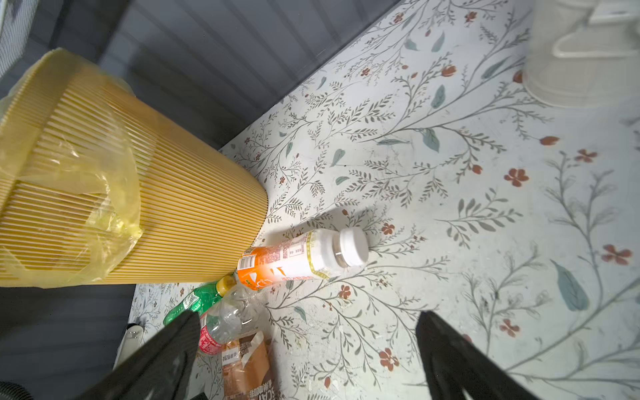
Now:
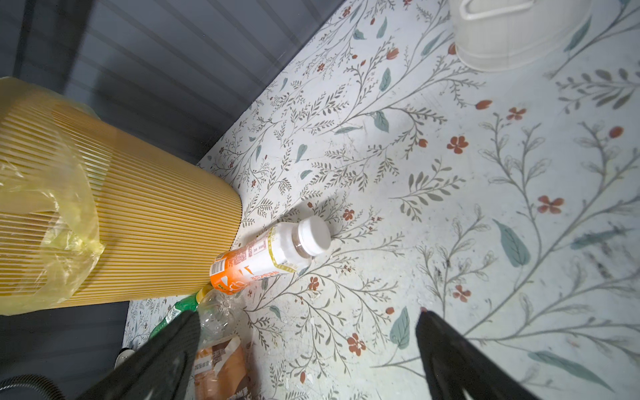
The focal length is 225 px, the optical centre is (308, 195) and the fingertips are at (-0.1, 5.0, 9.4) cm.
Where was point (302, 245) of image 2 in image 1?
[343, 256]
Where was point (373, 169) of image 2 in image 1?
[418, 187]
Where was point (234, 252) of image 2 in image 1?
[265, 250]
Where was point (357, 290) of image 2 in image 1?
[393, 306]
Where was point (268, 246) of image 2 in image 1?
[307, 251]
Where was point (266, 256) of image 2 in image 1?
[304, 261]
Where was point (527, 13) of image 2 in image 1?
[622, 60]
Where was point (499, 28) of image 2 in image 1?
[586, 69]
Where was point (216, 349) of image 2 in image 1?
[243, 341]
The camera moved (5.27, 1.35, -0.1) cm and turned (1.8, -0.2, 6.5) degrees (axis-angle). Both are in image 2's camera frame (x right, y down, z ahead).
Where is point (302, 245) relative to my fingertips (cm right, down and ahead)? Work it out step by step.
In image 1: (343, 256)
Lens distortion: small
Corrected for the turn = (343, 256) rotated by (-1.8, 0.2, -6.5) degrees = (351, 259)
Parallax in x = 351 − 302 = 49 px
Pixels from centre = 351 − 308 = 43 px
Depth = (focal length × move right − pixels from centre × move ahead) / parallax = (225 × 5.27 − 43 × (-0.1)) / 49 = (1185.75 − (-4.3)) / 49 = 1190.05 / 49 = 24.3 cm
Right of the camera ≈ -0.6 cm
Down from the camera ≈ 5.1 cm
From the fingertips = (right, down, depth) − fingertips = (-0.6, 5.1, 24.3) − (-0.1, 5.0, 9.4) = (-0.5, 0.1, 14.9) cm
Would closing now pinch that exact spot? no
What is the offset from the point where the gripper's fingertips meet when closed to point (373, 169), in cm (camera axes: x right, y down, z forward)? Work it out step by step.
In image 1: (418, 187)
Lens distortion: small
Corrected for the turn = (418, 187) rotated by (-1.8, 0.2, -6.5) degrees = (418, 182)
Parallax in x = 418 − 373 = 45 px
Pixels from centre = 418 − 308 = 110 px
Depth = (focal length × move right − pixels from centre × move ahead) / parallax = (225 × 5.27 − 110 × (-0.1)) / 45 = (1185.75 − (-11)) / 45 = 1196.75 / 45 = 26.6 cm
Right of the camera ≈ 7.7 cm
Down from the camera ≈ -2.9 cm
From the fingertips = (right, down, depth) − fingertips = (7.7, -2.9, 26.6) − (-0.1, 5.0, 9.4) = (7.8, -7.9, 17.2) cm
Would closing now pinch that exact spot? no
